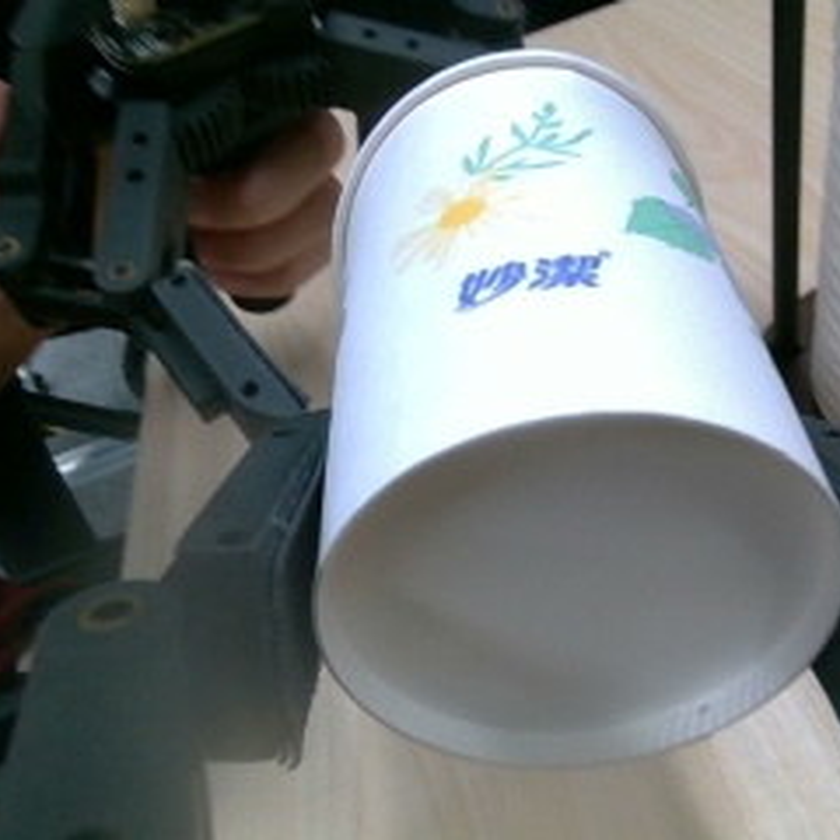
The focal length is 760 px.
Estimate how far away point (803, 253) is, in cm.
25.2
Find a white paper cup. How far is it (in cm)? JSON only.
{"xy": [582, 561], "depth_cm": 6.3}
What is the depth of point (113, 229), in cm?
14.1
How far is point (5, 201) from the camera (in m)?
0.14
